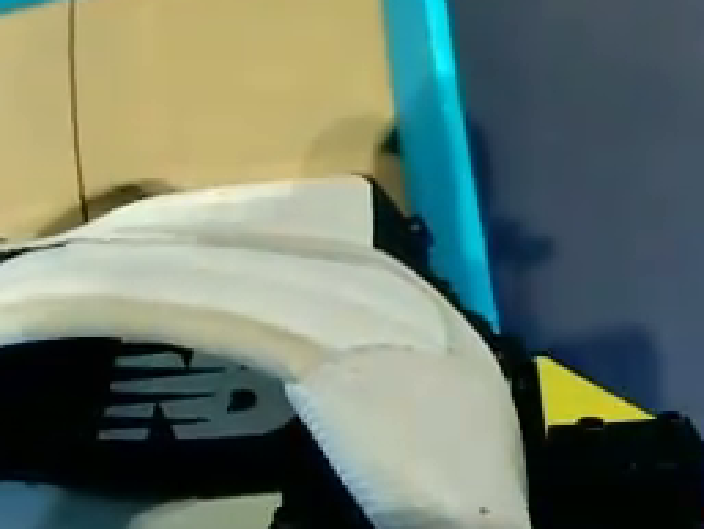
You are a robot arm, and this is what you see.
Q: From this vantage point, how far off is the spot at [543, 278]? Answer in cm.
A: ~36.4 centimetres.
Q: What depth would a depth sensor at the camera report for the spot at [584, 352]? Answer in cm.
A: ~36.9 centimetres.
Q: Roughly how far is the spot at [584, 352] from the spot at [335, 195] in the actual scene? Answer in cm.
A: ~29.4 centimetres.
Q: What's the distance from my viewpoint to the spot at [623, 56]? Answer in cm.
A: ~34.6 centimetres.
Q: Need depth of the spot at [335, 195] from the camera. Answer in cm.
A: ~13.4 centimetres.
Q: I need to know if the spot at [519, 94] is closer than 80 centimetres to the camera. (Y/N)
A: Y.
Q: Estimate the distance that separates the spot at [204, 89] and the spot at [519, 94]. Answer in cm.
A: ~20.3 centimetres.
